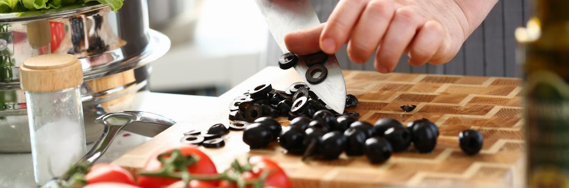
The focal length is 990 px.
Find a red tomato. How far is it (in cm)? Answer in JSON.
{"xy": [108, 174], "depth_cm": 62.1}
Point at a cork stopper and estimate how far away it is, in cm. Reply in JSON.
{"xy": [51, 73], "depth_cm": 74.8}
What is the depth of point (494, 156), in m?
0.709
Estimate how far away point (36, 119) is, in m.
0.764
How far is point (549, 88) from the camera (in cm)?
55.1
